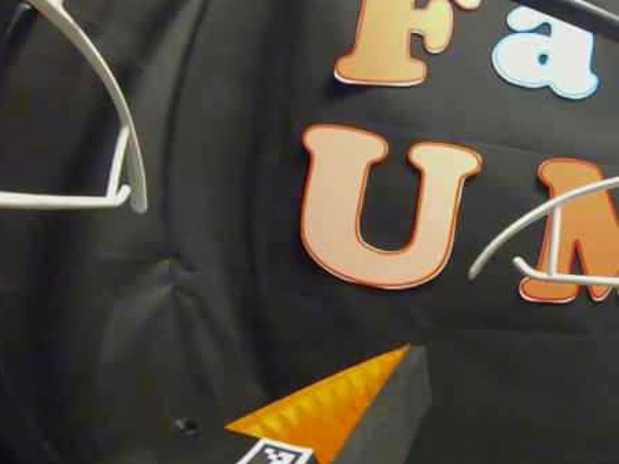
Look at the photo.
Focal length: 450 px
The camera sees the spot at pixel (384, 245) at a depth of 78cm.
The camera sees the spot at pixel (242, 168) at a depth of 86cm.
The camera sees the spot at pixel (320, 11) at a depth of 81cm.
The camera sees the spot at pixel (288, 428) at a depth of 12cm.
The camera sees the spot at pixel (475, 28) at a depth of 72cm.
